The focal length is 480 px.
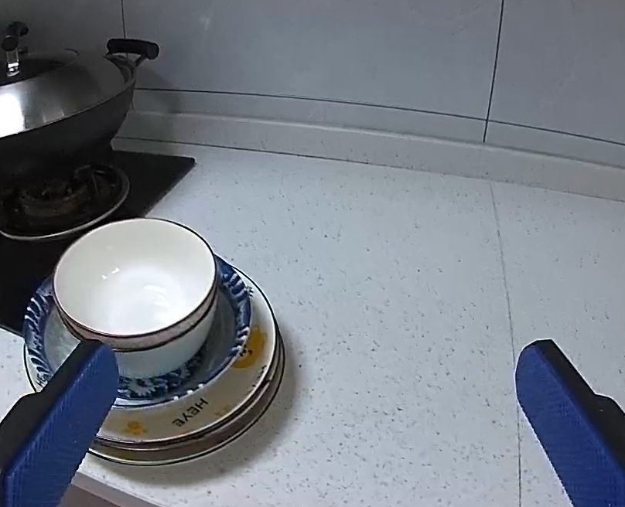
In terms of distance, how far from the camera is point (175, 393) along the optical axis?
10.25 inches

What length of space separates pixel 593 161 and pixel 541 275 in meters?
0.26

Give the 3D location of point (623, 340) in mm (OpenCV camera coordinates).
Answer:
(297, 91, 381)

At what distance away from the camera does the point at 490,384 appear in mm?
353

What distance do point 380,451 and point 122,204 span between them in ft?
1.40

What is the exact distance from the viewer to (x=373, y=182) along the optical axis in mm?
618

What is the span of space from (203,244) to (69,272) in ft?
0.30

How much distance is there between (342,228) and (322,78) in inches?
9.20

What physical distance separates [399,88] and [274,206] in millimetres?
238

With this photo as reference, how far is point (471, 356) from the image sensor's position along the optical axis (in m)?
0.38

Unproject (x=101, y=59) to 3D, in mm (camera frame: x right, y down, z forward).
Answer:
(-264, -237, 514)

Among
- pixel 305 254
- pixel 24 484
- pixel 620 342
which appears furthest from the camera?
pixel 305 254

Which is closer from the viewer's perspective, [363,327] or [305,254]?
[363,327]

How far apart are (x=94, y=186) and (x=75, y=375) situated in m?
0.53

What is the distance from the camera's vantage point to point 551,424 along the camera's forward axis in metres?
0.09

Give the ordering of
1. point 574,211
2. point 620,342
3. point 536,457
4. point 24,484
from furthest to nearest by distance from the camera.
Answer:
point 574,211 → point 620,342 → point 536,457 → point 24,484

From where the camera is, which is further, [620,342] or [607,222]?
[607,222]

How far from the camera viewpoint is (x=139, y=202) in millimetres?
564

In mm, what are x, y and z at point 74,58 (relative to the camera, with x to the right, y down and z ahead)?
(-284, -225, 477)

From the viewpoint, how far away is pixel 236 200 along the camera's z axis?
575 mm

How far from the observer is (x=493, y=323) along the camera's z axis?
0.41m

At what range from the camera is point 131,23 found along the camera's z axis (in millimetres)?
632

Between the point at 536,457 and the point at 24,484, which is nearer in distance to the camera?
the point at 24,484
